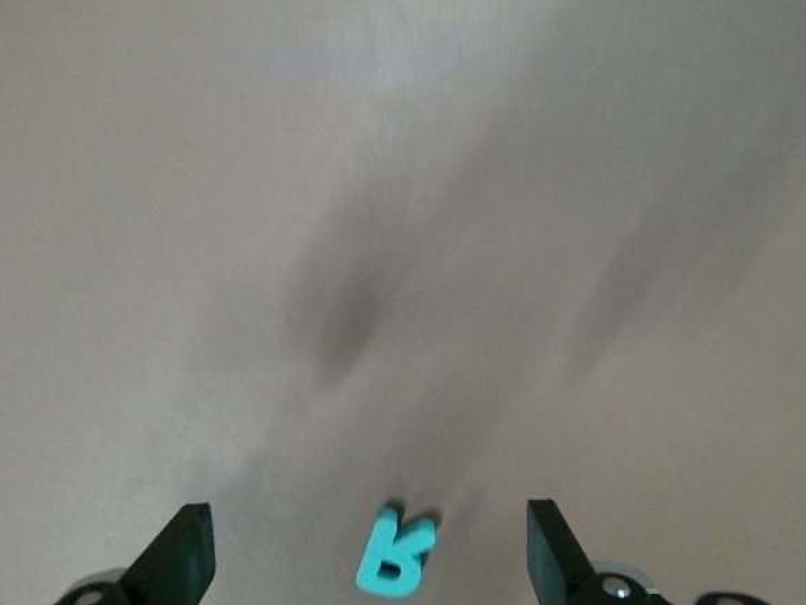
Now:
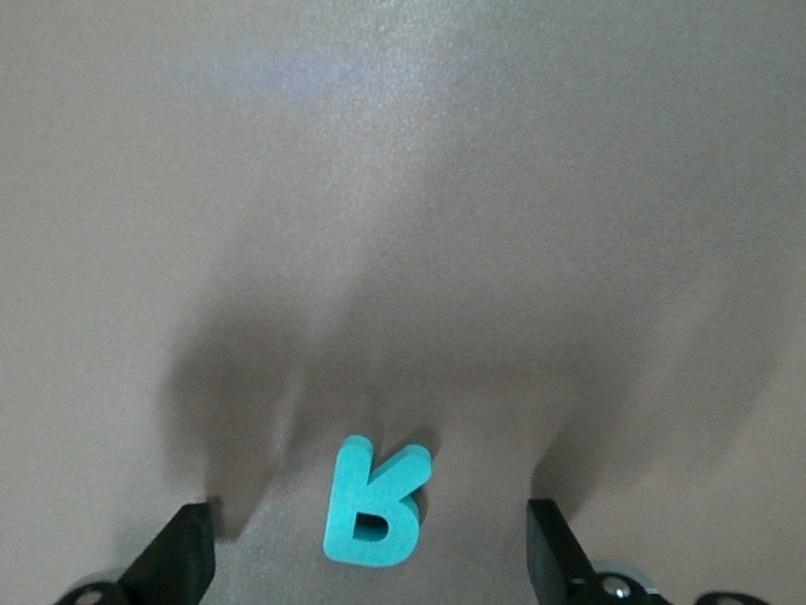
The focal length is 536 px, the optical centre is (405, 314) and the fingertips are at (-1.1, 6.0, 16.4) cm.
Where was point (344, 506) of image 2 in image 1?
[373, 557]
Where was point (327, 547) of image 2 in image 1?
[359, 579]
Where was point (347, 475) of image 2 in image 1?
[378, 537]
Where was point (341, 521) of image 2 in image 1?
[370, 566]
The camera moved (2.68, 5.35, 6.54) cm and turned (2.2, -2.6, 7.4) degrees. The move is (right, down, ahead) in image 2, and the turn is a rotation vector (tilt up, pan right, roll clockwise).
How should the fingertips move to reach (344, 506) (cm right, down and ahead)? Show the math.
In image 1: (373, 557)
Lens distortion: small
Without the rotation = (373, 557) rotated by (-2.2, 2.6, -7.4) degrees = (430, 583)
Parallax in x = 430 - 344 = 86 px
Pixels from centre = 430 - 405 = 25 px
Depth = (focal length * move right - pixels from centre * move ahead) / parallax = (536 * 2.68 - 25 * 6.54) / 86 = (1436.48 - 163.5) / 86 = 1272.98 / 86 = 14.8 cm
Right of the camera = (x - centre x) * depth / focal length = (344 - 405) * 14.8 / 536 = -1.7 cm
Down from the camera = (y - centre y) * depth / focal length = (506 - 314) * 14.8 / 536 = 5.3 cm
From the fingertips = (right, down, depth) - fingertips = (-1.7, 5.3, 14.8) - (-1.1, 6.0, 16.4) = (-0.6, -0.7, -1.6) cm
Is that point where the fingertips would close? yes
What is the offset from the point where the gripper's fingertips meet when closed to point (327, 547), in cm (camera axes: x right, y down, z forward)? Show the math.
In image 1: (359, 579)
Lens distortion: small
Without the rotation = (359, 579) rotated by (-2.2, 2.6, -7.4) degrees = (419, 607)
Parallax in x = 419 - 327 = 92 px
Pixels from centre = 419 - 405 = 14 px
Depth = (focal length * move right - pixels from centre * move ahead) / parallax = (536 * 2.68 - 14 * 6.54) / 92 = (1436.48 - 91.56) / 92 = 1344.92 / 92 = 14.6 cm
Right of the camera = (x - centre x) * depth / focal length = (327 - 405) * 14.6 / 536 = -2.1 cm
Down from the camera = (y - centre y) * depth / focal length = (547 - 314) * 14.6 / 536 = 6.3 cm
From the fingertips = (right, down, depth) - fingertips = (-2.1, 6.3, 14.6) - (-1.1, 6.0, 16.4) = (-1.0, 0.3, -1.8) cm
Is that point where the fingertips would close? yes
